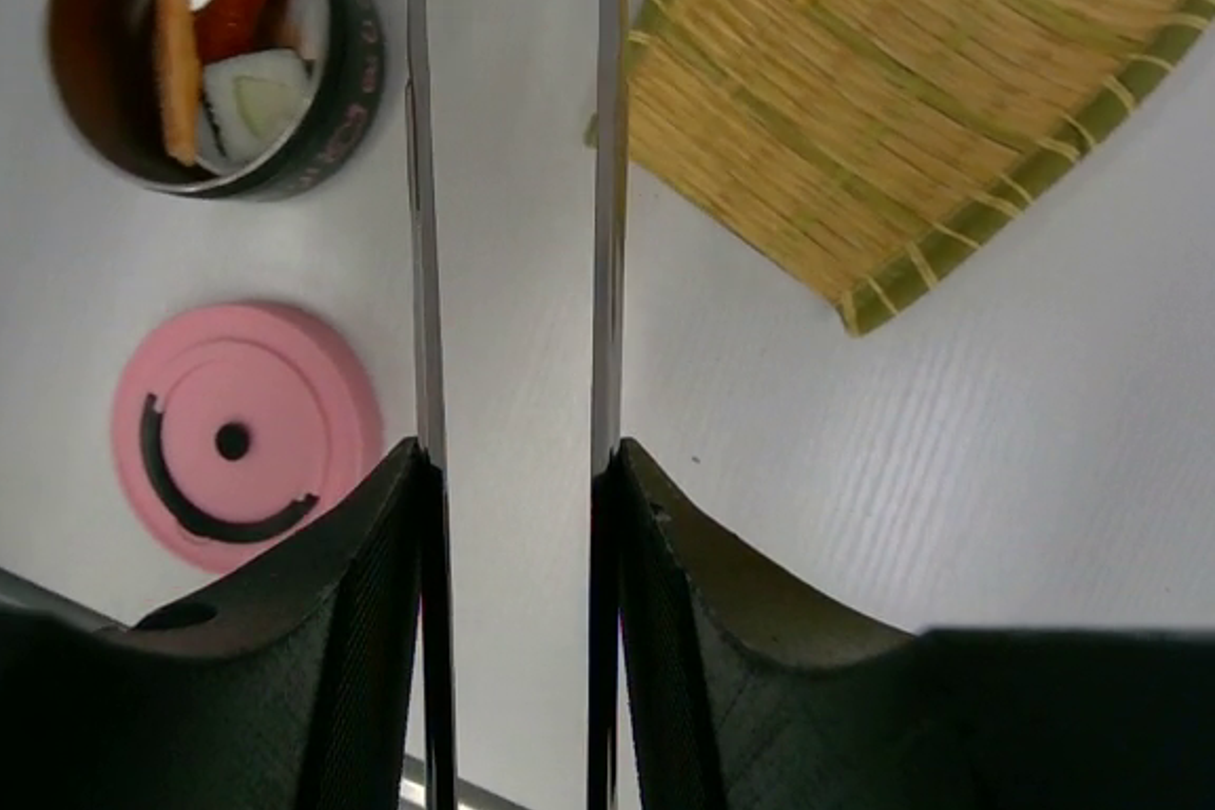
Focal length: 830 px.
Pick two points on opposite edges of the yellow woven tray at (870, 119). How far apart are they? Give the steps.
True size ≈ 17.4 cm
Opposite edges: (631, 79), (1161, 79)
Apparent size = 1161 - 631 = 530 px
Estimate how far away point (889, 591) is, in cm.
32.9
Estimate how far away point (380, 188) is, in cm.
35.6
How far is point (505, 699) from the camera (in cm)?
36.4
